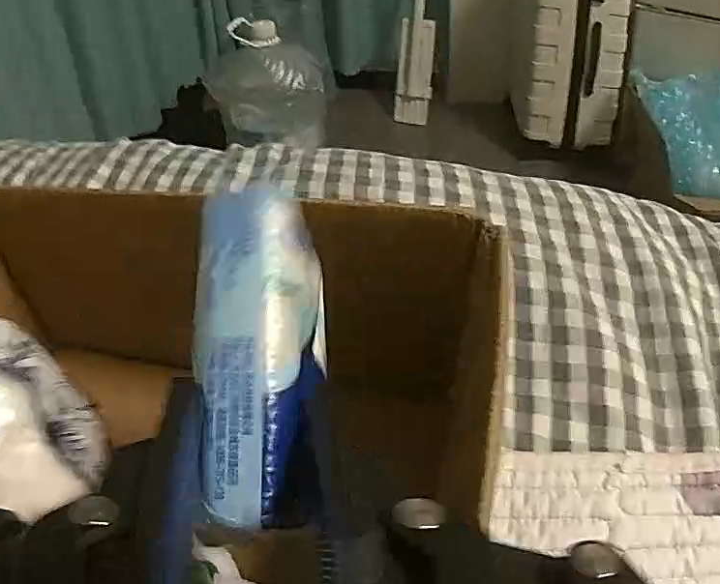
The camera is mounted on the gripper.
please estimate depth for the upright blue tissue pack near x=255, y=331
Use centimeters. About 11.8 cm
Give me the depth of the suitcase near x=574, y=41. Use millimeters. About 1378 mm
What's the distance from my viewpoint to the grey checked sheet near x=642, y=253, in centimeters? About 31.8 cm
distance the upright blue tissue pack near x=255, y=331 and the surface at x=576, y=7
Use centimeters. About 150.4 cm
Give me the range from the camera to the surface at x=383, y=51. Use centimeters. About 192.3 cm
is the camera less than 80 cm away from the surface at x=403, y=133 No
